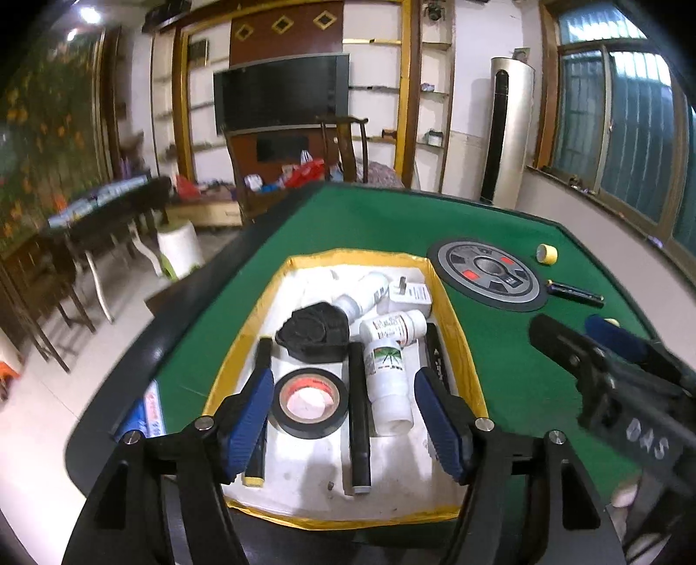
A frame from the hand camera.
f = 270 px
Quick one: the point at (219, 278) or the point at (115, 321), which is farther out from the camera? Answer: the point at (115, 321)
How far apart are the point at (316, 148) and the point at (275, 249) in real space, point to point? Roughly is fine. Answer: 2050 millimetres
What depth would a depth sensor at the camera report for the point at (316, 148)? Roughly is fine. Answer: 2056 millimetres
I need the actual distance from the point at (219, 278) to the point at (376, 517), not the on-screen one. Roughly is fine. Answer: 341 millimetres
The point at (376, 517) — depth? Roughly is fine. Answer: 131 millimetres
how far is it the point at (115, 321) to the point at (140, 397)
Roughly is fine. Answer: 1665 millimetres
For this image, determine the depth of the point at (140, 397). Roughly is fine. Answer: 191 millimetres
